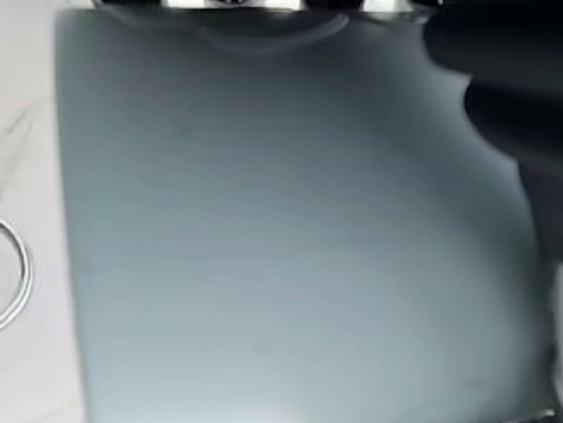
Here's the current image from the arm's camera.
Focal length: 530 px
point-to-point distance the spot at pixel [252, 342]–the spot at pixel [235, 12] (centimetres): 5.6
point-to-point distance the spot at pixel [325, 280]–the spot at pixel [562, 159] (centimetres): 3.5
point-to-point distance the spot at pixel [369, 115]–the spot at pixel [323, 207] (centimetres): 1.8
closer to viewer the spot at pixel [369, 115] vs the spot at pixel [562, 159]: spot at pixel [562, 159]
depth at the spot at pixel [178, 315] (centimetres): 7.3
